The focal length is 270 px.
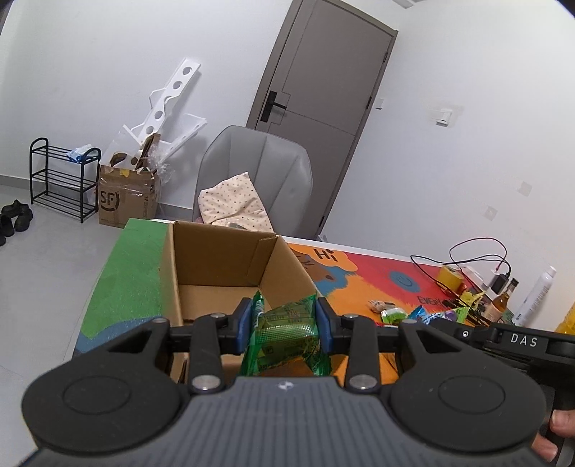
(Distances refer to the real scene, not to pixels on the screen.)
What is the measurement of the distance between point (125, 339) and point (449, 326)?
0.21 metres

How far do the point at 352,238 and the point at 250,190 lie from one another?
3.518 feet

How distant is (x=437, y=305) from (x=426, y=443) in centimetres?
65.5

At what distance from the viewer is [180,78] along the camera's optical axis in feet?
4.78

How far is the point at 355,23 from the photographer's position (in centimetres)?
152.2

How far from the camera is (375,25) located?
1540 mm

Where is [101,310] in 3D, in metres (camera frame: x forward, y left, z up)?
(0.272, 0.232, -0.088)

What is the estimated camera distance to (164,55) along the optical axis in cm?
138.1

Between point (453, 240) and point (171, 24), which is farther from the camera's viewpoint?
point (171, 24)

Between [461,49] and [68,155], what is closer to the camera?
[461,49]

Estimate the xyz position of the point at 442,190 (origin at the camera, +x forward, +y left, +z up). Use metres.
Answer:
(1.195, -0.813, 0.258)

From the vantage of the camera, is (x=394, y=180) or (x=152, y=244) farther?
(x=394, y=180)

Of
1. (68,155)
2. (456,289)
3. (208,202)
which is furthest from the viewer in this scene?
(68,155)

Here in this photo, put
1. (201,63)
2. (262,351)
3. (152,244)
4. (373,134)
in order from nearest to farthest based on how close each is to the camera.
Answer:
1. (262,351)
2. (152,244)
3. (201,63)
4. (373,134)

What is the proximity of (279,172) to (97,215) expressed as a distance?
147.3 cm

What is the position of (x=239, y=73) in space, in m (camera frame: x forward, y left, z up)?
(1.591, 0.319, 1.170)

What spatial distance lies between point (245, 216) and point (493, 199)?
3.571 ft

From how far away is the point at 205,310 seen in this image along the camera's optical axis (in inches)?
13.31

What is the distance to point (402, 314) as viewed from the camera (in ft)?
1.45

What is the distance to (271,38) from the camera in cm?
150.1

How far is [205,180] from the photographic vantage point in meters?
1.01

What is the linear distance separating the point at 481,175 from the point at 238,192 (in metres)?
1.10

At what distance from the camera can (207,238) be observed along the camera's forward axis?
34.7 cm
